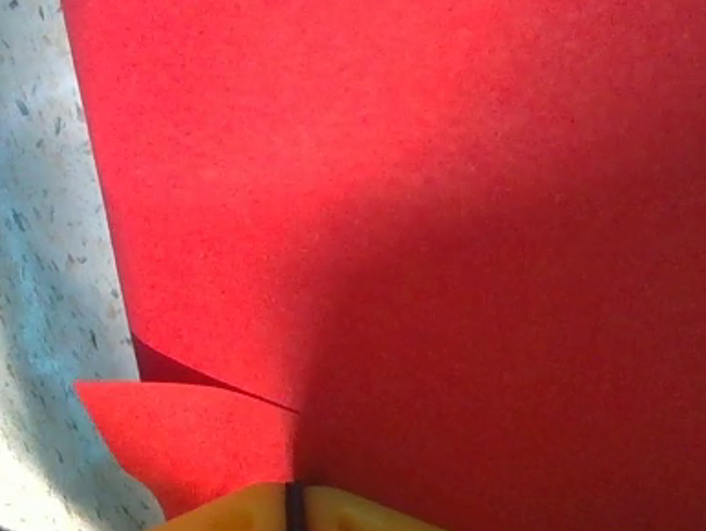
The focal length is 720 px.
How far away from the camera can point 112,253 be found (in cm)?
11.1

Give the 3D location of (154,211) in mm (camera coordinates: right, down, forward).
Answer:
(-28, -7, 97)

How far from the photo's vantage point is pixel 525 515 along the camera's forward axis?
7.0 centimetres

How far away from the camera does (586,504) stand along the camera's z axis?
6.4 cm

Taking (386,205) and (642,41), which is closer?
(642,41)

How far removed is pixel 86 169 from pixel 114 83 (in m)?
0.019

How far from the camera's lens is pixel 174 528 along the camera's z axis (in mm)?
75

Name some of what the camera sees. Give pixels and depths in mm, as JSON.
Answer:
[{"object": "paper", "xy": [487, 83], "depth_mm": 58}]

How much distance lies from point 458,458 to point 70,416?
0.104 m

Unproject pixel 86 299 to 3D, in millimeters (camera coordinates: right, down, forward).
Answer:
(-47, 6, 123)

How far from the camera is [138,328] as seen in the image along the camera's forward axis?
11.2 cm

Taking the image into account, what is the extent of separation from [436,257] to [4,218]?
0.353ft

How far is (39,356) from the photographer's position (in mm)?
151

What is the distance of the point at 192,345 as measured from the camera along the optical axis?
10.1 cm

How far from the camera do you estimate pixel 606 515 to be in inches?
2.49

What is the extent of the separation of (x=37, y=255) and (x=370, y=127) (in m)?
0.091

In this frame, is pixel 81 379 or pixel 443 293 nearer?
pixel 443 293

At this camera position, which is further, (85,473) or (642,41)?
(85,473)
